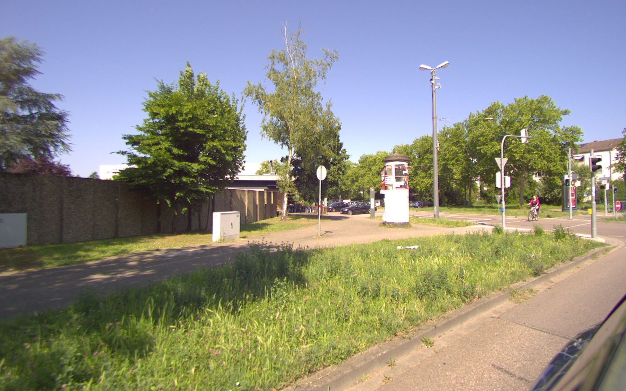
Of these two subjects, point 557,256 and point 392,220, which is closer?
point 557,256

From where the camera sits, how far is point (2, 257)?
854 centimetres

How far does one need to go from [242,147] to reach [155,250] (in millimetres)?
7170

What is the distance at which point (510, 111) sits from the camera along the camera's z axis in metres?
46.1

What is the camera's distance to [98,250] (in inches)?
372

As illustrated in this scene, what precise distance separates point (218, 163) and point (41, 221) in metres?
6.38

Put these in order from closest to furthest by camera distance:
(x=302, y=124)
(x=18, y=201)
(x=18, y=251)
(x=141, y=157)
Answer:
(x=18, y=251)
(x=18, y=201)
(x=141, y=157)
(x=302, y=124)

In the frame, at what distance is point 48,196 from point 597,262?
647 inches

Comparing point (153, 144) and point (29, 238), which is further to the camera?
point (153, 144)

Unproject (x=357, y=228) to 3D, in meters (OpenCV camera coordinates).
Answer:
(2.70, 1.94, 17.87)

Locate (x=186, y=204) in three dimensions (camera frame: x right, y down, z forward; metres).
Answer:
(-5.14, 0.53, 13.66)

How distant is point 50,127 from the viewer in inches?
1253

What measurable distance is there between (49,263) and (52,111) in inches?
1414

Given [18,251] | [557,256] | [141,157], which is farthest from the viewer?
[141,157]

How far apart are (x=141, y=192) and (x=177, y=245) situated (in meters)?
5.82

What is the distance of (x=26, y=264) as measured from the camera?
760 centimetres

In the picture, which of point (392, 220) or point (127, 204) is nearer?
point (127, 204)

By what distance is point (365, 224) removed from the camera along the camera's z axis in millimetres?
20876

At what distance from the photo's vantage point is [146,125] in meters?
13.5

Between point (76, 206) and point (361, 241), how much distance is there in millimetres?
10729

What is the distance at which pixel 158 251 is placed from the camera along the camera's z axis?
9117mm

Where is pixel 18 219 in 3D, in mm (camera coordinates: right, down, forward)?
(-9606, 892, 10713)

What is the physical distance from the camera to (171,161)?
12473mm
